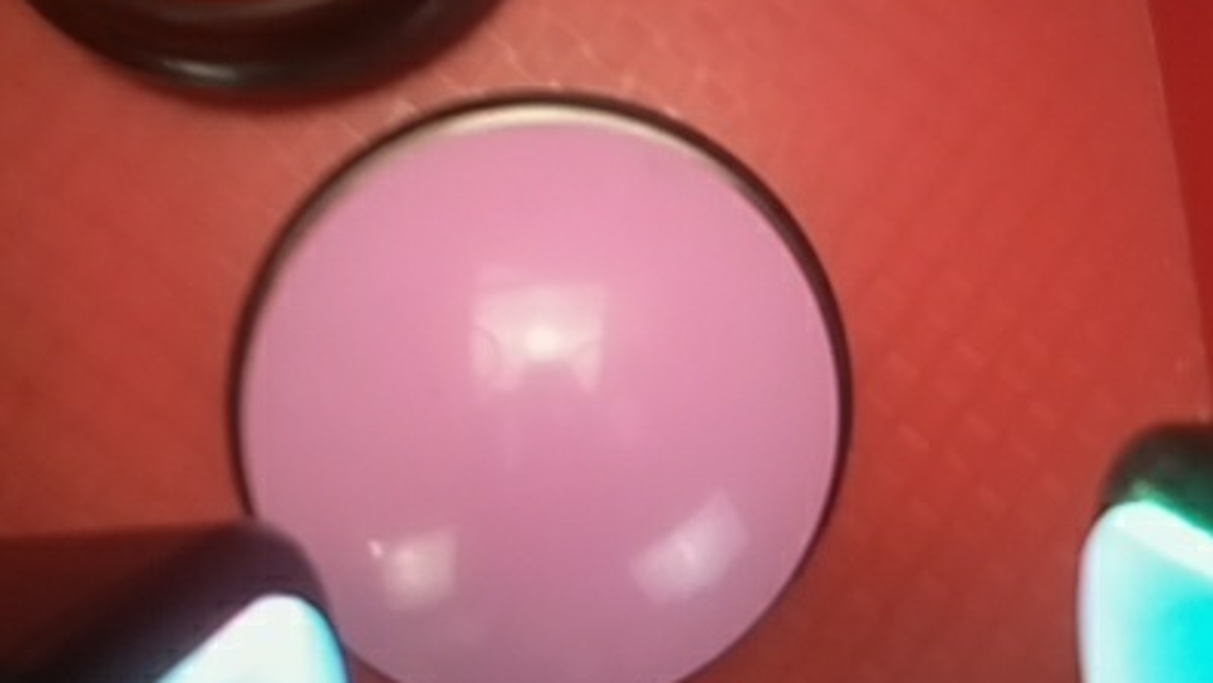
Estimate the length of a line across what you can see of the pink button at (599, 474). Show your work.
Actual span ≈ 6.9 cm
Endpoints: (374, 152), (721, 649)
Span in pixels = √((721 − 374)² + (649 − 152)²) = 606 px
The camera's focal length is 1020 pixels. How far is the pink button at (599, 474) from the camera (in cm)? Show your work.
Depth = focal length × actual span / span in pixels = 1020 × 6.9 / 606 = 11.6 cm
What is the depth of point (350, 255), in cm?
11.2
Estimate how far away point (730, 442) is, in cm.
11.5
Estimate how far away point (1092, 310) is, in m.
0.158
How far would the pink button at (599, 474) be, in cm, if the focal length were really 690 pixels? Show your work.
Depth = focal length × actual span / span in pixels = 690 × 6.9 / 606 = 7.9 cm
